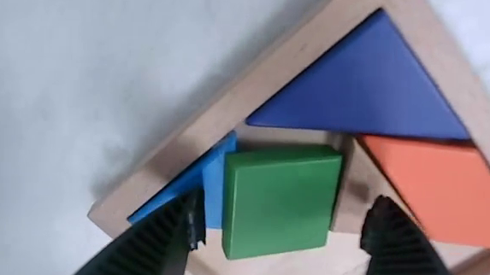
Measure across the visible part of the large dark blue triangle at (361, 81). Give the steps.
Real span ~ 3.2 cm
Endpoints: (357, 133), (366, 19)
Span in pixels = sqrt((366 - 357)**2 + (133 - 19)**2) = 114 px
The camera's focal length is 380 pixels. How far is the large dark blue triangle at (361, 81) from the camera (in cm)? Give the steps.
Distance from the camera = focal length * real span / span in pixels = 380 * 3.2 / 114 = 10.7 cm
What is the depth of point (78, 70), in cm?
11.7
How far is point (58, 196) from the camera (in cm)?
13.8
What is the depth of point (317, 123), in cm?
11.3
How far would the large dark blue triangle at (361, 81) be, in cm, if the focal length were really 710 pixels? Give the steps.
Distance from the camera = focal length * real span / span in pixels = 710 * 3.2 / 114 = 19.9 cm
